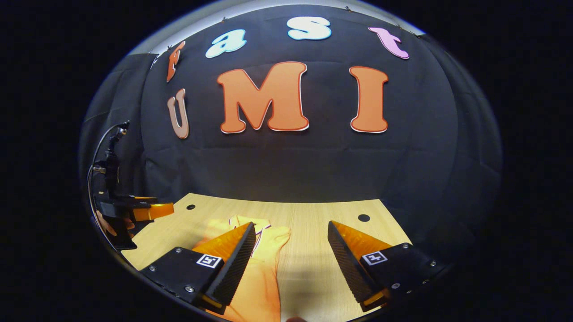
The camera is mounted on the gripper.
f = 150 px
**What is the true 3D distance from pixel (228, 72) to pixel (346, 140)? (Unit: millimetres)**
The distance is about 564 mm.

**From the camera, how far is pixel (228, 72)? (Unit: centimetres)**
It's about 42.6 cm away.

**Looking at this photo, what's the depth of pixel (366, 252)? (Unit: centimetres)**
Approximately 7.4 cm.

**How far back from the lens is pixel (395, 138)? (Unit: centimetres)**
That's 46.5 cm.

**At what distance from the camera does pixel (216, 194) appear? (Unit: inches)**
Maybe 27.9 in.

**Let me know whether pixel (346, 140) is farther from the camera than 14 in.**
Yes

